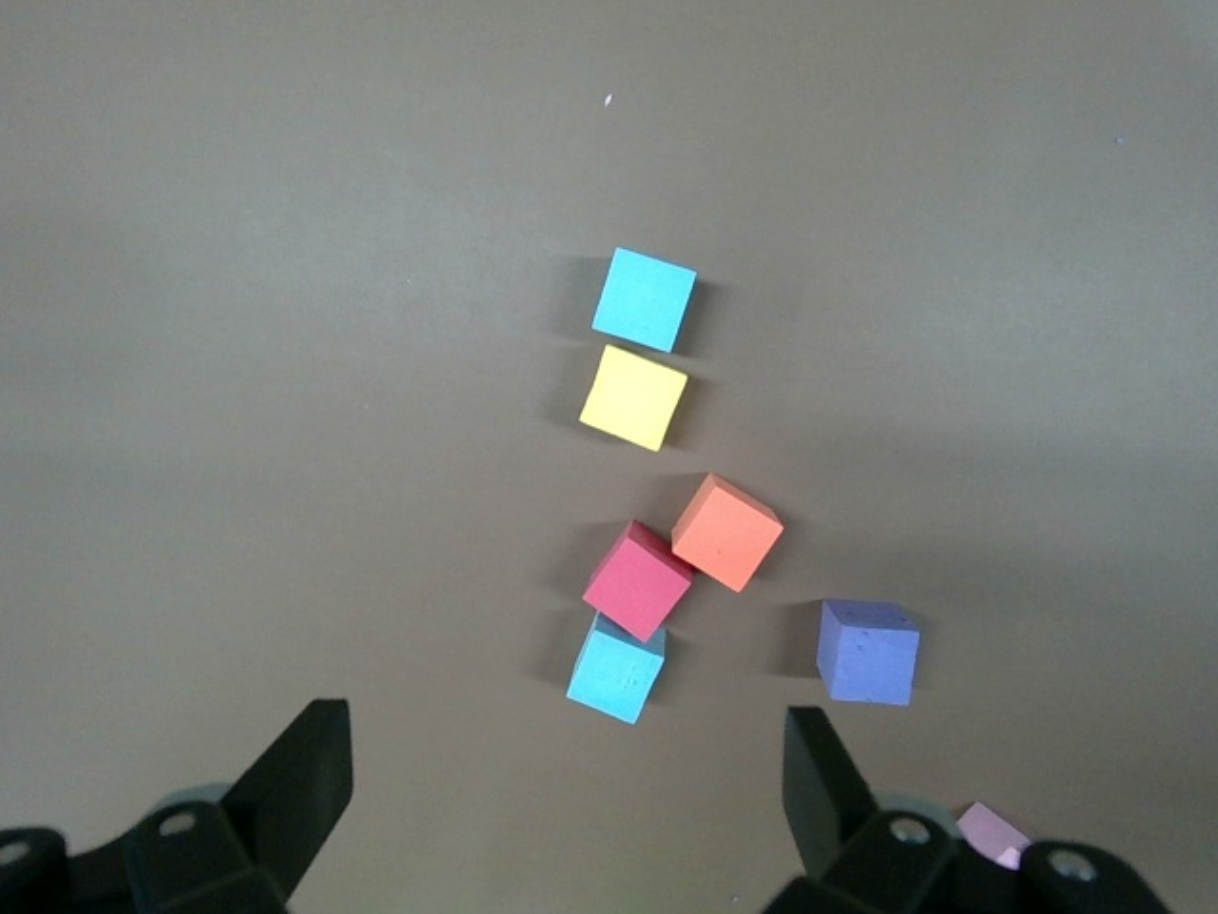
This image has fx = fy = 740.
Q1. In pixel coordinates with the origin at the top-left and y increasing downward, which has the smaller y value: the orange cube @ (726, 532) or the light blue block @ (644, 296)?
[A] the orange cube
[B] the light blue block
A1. [B]

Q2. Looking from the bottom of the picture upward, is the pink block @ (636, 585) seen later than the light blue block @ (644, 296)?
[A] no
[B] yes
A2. [A]

